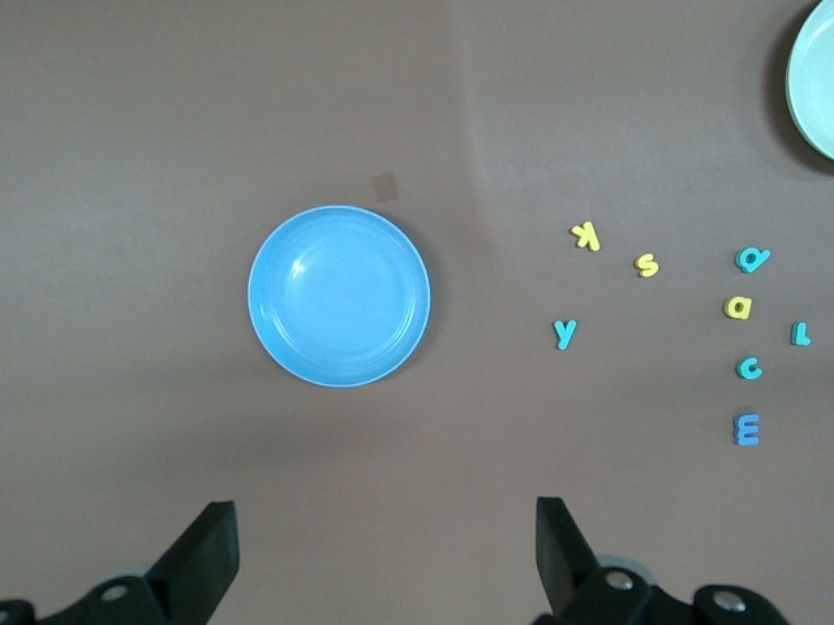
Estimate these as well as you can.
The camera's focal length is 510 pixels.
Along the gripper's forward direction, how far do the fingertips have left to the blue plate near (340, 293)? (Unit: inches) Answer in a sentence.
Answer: For the fingertips to be even with the blue plate near (340, 293), the arm must advance 16.1 inches.
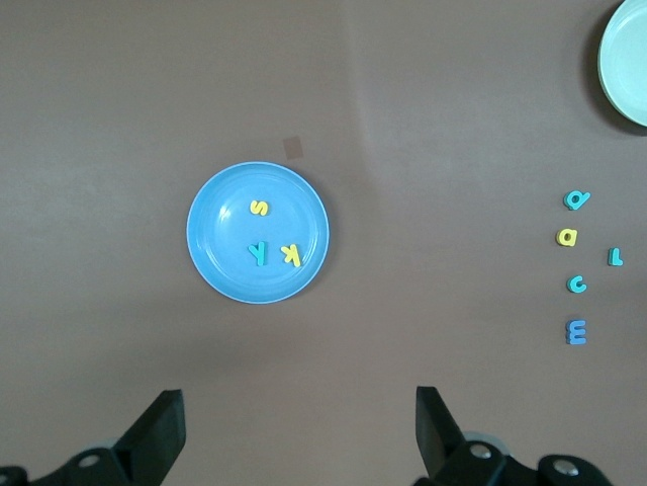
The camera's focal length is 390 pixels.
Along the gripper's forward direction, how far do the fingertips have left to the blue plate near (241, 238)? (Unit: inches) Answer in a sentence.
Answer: For the fingertips to be even with the blue plate near (241, 238), the arm must advance 15.9 inches.
